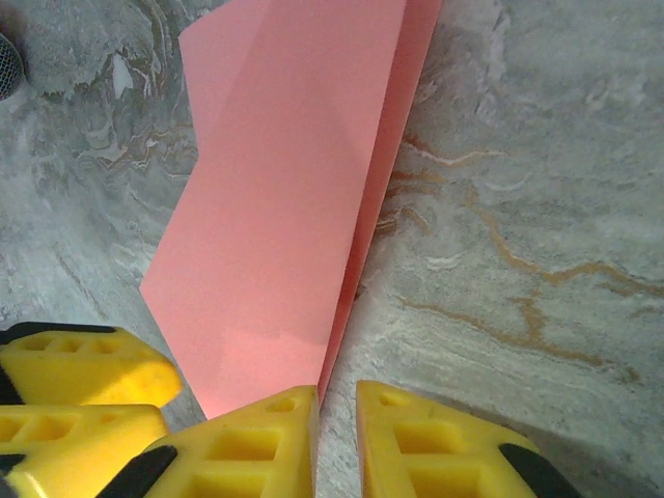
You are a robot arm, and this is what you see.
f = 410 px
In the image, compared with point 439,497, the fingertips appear higher.
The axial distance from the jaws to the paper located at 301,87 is 1.6 inches.
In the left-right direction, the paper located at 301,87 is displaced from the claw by 0.4 inches left.
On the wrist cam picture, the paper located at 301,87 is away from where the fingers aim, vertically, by 2.6 inches up.
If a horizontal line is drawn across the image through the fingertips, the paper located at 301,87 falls above it.
